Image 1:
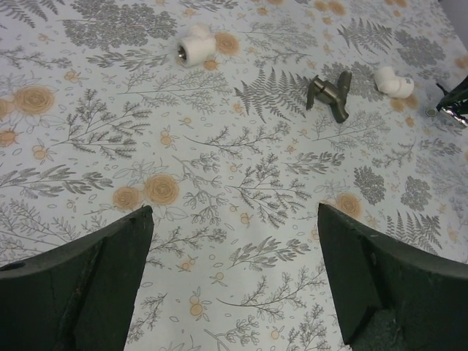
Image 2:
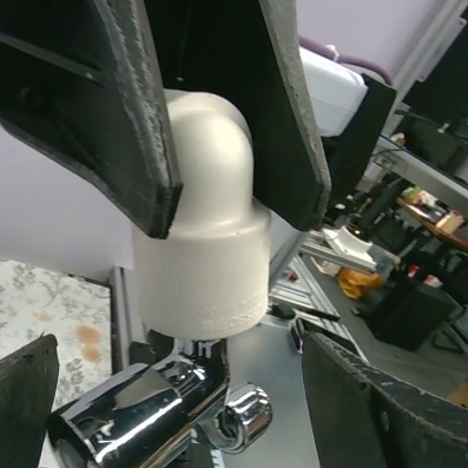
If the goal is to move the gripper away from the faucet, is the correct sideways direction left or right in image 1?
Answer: left
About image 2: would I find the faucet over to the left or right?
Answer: left
